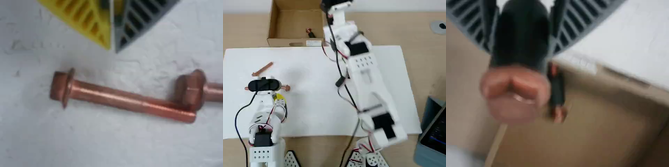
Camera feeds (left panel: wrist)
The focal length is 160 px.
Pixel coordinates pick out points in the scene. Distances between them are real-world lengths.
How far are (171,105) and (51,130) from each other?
4.29 inches

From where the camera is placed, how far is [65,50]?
0.147m

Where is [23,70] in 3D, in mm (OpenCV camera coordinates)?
(-79, -10, 148)

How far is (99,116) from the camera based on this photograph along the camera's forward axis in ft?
0.482

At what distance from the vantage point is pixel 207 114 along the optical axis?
0.144 meters

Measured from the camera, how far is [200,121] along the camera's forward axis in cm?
14.4

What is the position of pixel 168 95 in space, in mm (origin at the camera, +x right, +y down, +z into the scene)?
(55, 13, 146)

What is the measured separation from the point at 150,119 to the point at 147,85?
0.032m

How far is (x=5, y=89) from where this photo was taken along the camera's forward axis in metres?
0.149

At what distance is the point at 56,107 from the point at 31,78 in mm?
36

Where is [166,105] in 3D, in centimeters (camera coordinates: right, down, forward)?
(5.0, 2.0, 13.5)

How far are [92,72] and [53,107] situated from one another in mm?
50

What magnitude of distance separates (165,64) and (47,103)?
0.380 feet

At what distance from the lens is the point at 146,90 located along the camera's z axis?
0.479 ft

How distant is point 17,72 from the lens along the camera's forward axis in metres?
0.148

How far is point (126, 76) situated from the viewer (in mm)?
147

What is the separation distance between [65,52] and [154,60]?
0.083 meters

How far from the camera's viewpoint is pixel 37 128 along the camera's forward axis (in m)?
0.149
